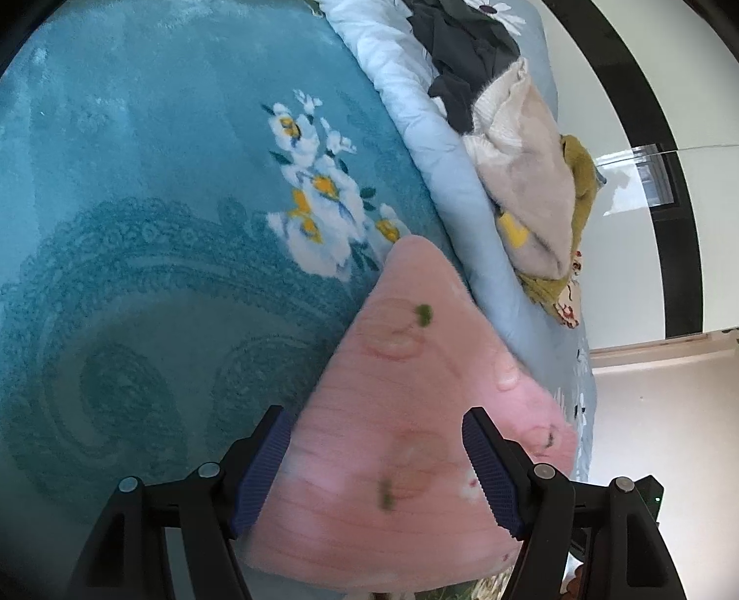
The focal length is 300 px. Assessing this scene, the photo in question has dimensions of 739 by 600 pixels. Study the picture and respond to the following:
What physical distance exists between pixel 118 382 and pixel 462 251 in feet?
1.01

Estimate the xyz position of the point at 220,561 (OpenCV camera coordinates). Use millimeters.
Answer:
(-31, 52, 37)

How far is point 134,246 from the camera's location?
0.11m

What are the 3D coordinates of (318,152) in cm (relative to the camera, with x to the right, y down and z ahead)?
(-4.0, -11.7, 21.4)

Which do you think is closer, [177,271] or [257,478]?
[257,478]

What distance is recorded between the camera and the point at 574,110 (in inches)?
33.01

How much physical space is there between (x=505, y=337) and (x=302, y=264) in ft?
0.82

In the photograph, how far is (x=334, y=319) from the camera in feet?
0.63

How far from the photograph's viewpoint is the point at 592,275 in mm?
1267

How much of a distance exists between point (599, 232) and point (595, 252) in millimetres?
116

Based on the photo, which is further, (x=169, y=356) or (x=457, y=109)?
(x=457, y=109)

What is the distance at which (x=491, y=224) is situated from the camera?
0.32 m

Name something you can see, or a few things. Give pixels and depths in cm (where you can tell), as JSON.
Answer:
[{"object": "teal flowered bedspread", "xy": [138, 205], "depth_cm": 11.4}, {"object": "folded pink fleece garment", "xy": [408, 406]}, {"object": "pale blue quilt", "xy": [447, 181], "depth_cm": 28.6}]

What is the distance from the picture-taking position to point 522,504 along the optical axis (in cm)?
5.8

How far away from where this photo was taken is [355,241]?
22.1 cm

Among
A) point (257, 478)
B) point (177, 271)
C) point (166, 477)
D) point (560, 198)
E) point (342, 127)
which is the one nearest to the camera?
point (257, 478)

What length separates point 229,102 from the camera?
0.537 feet

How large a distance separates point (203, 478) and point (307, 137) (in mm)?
230
